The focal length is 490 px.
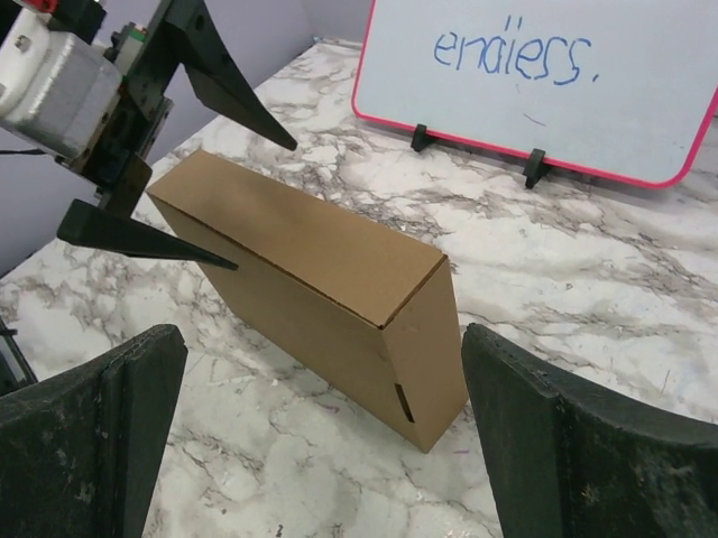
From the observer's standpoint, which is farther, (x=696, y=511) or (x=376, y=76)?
(x=376, y=76)

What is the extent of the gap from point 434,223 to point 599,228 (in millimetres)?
165

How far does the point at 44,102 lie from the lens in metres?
0.167

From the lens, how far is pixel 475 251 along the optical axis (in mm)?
508

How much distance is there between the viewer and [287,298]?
1.096ft

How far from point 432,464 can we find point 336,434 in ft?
0.280

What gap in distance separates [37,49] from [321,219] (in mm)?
179

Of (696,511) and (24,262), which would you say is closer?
(696,511)

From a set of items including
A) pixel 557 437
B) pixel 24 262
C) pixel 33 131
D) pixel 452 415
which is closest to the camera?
pixel 557 437

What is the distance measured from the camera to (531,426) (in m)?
0.096

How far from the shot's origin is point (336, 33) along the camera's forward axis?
0.925 meters

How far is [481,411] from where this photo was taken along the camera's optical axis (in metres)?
0.129

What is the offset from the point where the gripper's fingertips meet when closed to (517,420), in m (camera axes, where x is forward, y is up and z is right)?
(-0.046, -0.012, 0.045)

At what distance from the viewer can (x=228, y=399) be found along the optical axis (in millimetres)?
463

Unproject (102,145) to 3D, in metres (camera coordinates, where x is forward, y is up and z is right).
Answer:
(0.253, 0.066, -0.137)

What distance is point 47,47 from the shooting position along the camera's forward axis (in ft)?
0.562

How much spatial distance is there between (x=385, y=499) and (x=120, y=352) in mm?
313

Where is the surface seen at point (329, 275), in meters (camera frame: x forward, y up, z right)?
(0.285, -0.004, -0.018)

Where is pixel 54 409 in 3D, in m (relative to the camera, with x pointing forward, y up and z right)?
(0.080, -0.024, -0.052)

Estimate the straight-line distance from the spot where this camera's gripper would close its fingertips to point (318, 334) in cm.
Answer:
20.2

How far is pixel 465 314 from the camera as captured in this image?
46.3 centimetres

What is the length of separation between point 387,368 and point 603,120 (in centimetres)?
36.4

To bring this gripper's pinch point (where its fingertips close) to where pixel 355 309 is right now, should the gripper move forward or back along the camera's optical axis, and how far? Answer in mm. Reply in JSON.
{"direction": "forward", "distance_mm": 116}

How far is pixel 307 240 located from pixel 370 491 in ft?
0.688

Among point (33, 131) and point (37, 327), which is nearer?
point (33, 131)

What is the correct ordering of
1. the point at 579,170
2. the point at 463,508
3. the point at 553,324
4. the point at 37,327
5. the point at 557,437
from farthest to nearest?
the point at 37,327
the point at 579,170
the point at 553,324
the point at 463,508
the point at 557,437

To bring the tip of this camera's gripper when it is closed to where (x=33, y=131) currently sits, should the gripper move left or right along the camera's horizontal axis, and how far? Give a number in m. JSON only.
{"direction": "left", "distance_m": 0.106}
